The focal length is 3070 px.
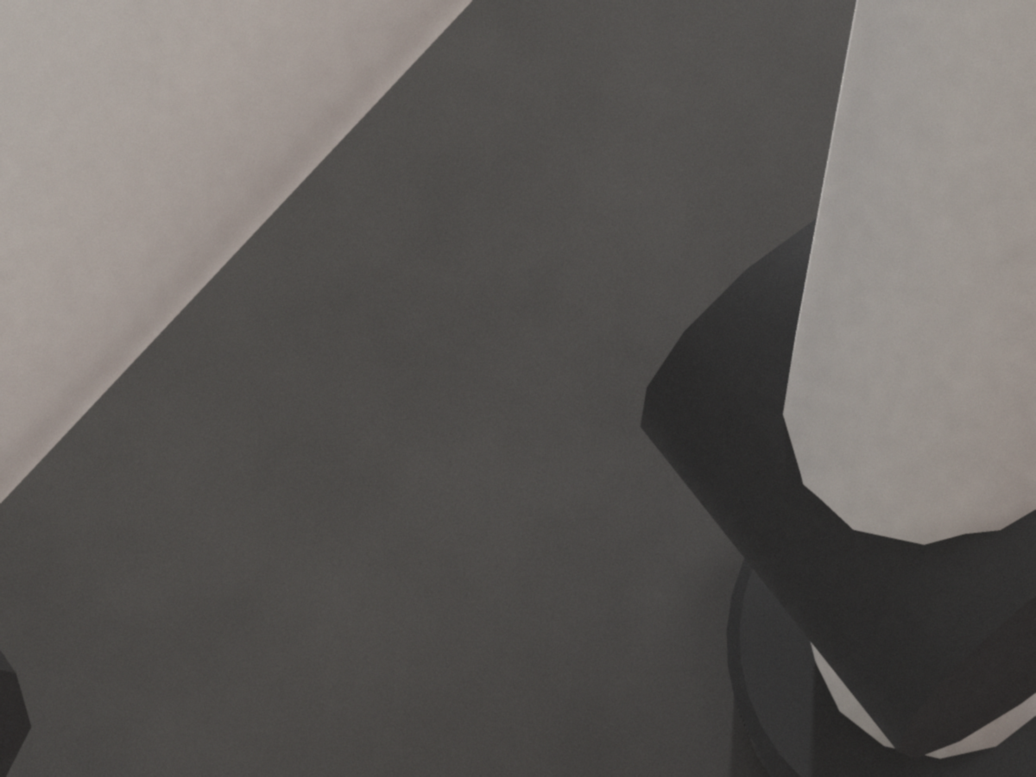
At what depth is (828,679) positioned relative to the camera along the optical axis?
831mm

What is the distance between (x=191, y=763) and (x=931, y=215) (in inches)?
16.81

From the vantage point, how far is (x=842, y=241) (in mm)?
583

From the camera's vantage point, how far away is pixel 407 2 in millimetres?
345

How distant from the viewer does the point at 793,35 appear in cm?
95.5

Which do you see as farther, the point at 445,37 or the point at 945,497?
the point at 445,37

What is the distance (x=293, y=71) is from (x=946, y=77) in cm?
18.5

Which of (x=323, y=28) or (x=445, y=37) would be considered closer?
(x=323, y=28)

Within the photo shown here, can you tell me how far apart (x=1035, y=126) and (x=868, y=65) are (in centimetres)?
4.0

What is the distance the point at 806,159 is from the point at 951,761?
202mm

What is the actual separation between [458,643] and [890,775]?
0.14 metres

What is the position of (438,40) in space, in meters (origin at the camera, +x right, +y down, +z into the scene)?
(-0.025, -0.110, 0.973)

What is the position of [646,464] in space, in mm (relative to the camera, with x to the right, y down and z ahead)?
(38, 23, 916)

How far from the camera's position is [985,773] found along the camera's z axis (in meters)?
0.83

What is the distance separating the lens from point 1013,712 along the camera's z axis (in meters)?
0.82

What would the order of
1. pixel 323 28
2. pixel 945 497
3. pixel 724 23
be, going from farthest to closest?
1. pixel 724 23
2. pixel 945 497
3. pixel 323 28

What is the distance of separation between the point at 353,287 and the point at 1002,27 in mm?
484

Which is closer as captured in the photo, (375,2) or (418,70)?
(375,2)

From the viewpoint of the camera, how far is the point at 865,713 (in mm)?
820

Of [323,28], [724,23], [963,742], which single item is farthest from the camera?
[724,23]

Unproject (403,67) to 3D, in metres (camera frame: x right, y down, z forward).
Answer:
(-0.014, -0.038, 0.364)

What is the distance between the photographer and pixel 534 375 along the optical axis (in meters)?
0.93

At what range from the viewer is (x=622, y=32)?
3.163ft
